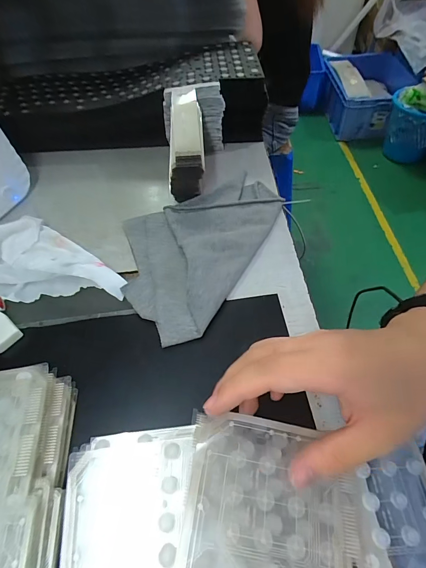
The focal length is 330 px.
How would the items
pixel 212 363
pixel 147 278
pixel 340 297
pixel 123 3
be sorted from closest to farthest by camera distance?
1. pixel 212 363
2. pixel 147 278
3. pixel 123 3
4. pixel 340 297

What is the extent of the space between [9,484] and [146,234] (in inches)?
9.90

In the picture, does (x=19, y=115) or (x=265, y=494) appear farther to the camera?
(x=19, y=115)

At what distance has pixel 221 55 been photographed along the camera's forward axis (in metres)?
0.452

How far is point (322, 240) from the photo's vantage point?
5.043 ft

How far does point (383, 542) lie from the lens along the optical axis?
207 millimetres

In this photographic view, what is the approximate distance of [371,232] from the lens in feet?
5.309

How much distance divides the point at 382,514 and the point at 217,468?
115mm

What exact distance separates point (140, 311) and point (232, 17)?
499 mm

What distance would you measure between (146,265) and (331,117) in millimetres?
2495

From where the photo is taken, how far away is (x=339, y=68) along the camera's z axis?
2368 millimetres

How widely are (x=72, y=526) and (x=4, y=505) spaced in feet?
0.141

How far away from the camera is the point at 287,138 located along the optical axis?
3.660ft

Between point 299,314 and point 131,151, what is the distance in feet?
1.115

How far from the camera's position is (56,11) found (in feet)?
1.610

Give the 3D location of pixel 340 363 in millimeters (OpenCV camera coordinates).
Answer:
(72, 45, 185)

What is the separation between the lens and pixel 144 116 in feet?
1.430

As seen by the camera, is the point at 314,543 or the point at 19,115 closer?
the point at 314,543

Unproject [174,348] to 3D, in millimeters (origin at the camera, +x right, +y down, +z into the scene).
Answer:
(-33, 57, 287)

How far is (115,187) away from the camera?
0.430m

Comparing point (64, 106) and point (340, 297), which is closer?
point (64, 106)

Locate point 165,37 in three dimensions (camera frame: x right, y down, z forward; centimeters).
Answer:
(-7.7, -40.0, 53.2)

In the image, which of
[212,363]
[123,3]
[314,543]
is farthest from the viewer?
[123,3]
